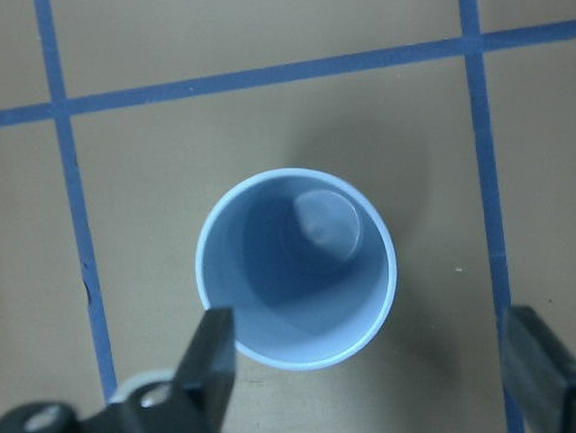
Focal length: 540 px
How far away does point x=180, y=412 sit from the point where this was shot, in cm? Answer in JSON.
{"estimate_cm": 10.3}
Using depth, how far is point x=218, y=213 from point x=118, y=83, in cm? Answer in JSON.
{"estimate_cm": 15.6}
Checking: how far is point x=532, y=45 from my camera right now, in cm? Answer in JSON.
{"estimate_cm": 29.6}
What's the camera's distance to point x=218, y=213, in cm? Answer in JSON.
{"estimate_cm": 22.5}
Not the pixel distance, the real one: how far is point x=338, y=41 from point x=180, y=412, in cm? Answer in JSON.
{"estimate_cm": 25.4}
Camera distance of point x=338, y=416, in cm? Answer in JSON.
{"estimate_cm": 34.0}
Taking 40 centimetres as the threshold, is point x=118, y=83 beyond it from the camera? Answer in JSON.
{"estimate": false}
